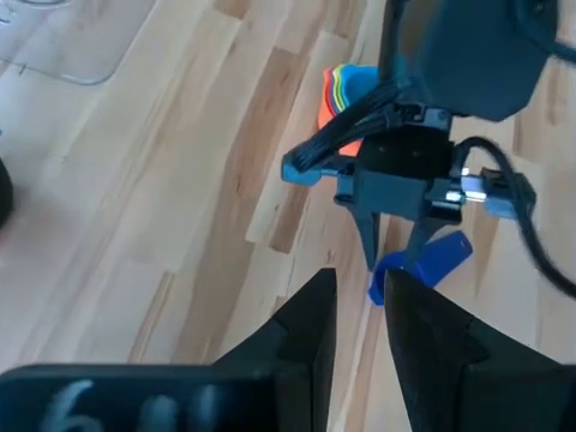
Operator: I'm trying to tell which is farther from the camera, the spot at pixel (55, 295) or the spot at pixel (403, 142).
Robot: The spot at pixel (55, 295).
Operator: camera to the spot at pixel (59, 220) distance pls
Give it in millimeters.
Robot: 357 mm.
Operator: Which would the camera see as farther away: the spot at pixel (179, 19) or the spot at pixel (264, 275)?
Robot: The spot at pixel (179, 19).
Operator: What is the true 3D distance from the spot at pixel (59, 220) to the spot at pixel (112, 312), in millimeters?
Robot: 95 mm.
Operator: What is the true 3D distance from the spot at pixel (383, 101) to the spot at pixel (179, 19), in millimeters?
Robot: 307 mm.
